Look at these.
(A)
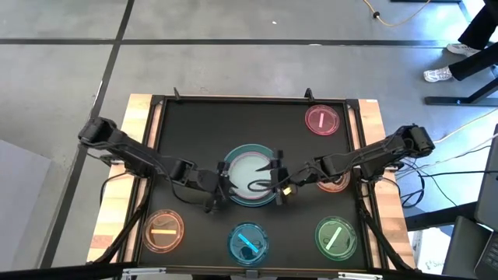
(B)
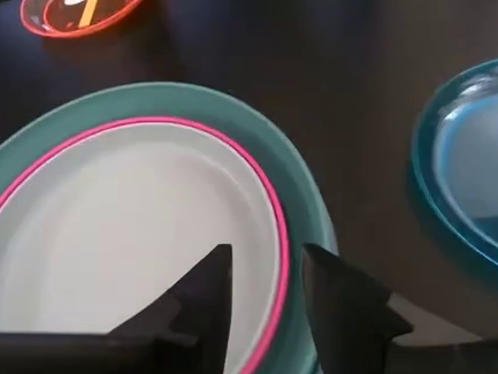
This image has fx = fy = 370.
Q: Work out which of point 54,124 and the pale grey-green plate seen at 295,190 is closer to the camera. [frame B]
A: pale grey-green plate seen at 295,190
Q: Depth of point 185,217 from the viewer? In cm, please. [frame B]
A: 23.7
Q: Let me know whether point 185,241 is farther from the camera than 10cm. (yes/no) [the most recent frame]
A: Yes
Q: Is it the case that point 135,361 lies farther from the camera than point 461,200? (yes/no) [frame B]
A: No
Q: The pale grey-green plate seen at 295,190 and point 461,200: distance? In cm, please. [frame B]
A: 10.2
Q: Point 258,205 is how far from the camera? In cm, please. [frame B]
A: 21.2
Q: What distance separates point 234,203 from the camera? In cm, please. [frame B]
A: 22.6
